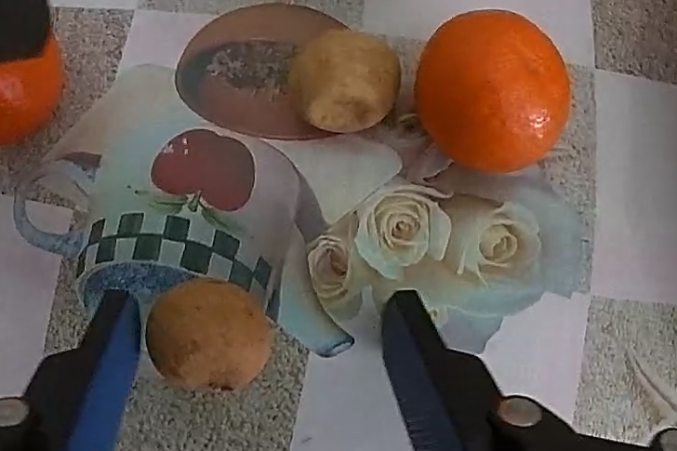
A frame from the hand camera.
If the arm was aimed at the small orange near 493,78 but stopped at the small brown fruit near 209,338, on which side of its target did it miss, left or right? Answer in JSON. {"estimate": "left"}
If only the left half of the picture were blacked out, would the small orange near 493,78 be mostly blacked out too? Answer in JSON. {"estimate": "no"}
